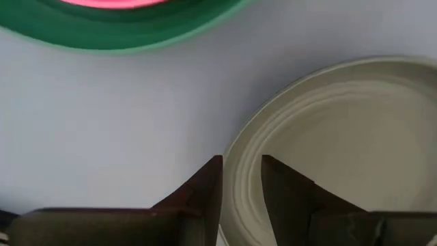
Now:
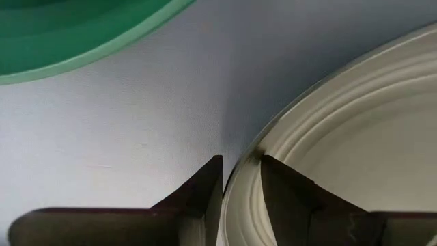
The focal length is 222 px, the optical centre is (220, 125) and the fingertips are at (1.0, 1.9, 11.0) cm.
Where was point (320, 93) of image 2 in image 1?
[284, 97]
